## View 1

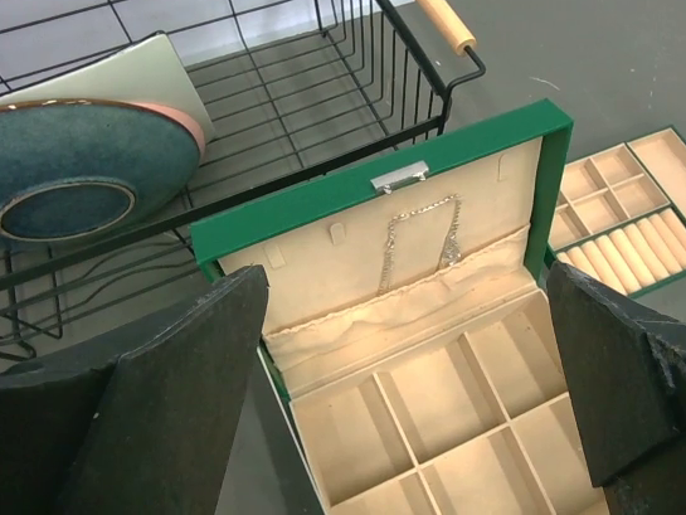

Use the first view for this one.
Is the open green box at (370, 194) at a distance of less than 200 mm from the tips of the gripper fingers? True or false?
True
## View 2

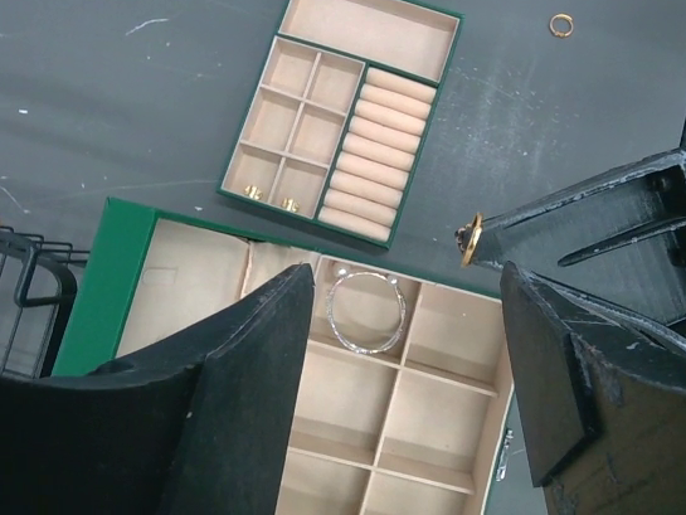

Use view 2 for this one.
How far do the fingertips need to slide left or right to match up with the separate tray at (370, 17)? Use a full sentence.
The left/right gap between the gripper fingers and the separate tray at (370, 17) measures 33 mm to the left.
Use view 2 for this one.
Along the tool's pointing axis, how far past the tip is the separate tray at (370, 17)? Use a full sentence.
Projected onto the approach axis, the distance from the fingertips to the separate tray at (370, 17) comes to 344 mm.
